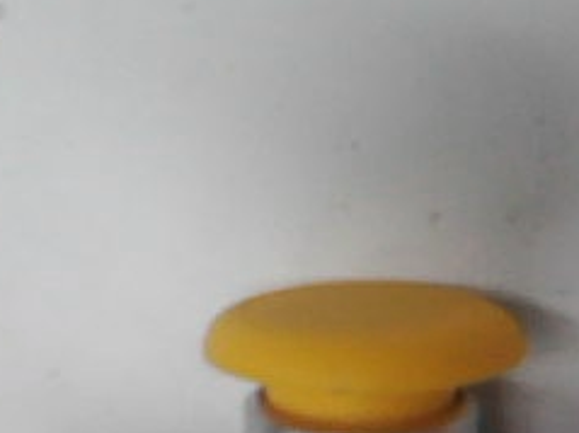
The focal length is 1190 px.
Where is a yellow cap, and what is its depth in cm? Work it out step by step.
Location: (350, 354)
Endpoints: (209, 358), (522, 358)
Apparent size = 522 - 209 = 313 px
Physical size: about 3.7 cm
Distance from the camera = focal length * physical size / apparent size = 1190 * 3.7 / 313 = 14.1 cm
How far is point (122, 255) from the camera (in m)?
0.169
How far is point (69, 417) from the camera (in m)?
0.177
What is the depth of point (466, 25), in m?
0.152
